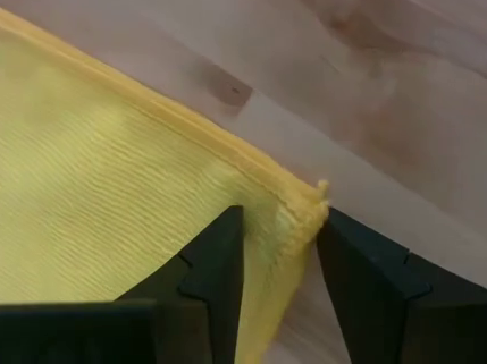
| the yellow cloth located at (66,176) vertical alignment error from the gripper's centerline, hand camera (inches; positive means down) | -0.4 |
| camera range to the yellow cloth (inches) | 4.7 |
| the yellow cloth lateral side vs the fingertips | left |
